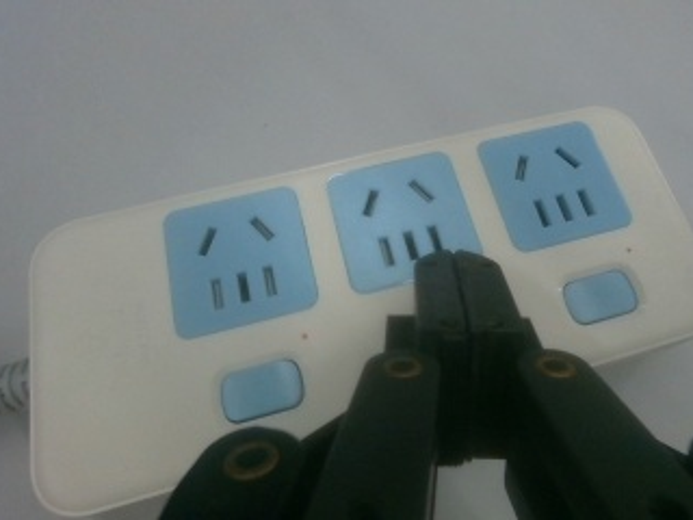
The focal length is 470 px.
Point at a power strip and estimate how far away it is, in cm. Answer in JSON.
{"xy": [217, 295], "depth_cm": 11.3}
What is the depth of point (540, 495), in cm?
6.4
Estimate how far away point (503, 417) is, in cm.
7.9
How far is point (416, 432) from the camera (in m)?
0.058
